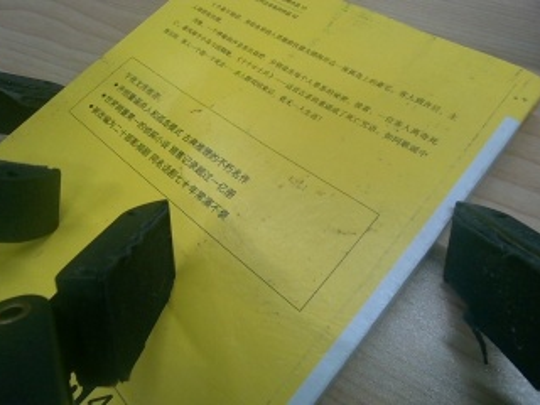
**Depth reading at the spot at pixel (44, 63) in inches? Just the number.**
8.2

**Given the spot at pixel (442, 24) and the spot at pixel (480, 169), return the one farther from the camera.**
spot at pixel (442, 24)

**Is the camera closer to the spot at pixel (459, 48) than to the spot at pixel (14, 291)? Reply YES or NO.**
NO.

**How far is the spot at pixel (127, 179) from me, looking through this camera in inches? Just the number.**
4.2

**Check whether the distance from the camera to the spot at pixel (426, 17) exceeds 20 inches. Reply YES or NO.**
NO.

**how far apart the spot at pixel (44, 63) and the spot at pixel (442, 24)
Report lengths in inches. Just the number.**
8.2

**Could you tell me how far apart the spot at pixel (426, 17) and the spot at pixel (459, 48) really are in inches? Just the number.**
1.8

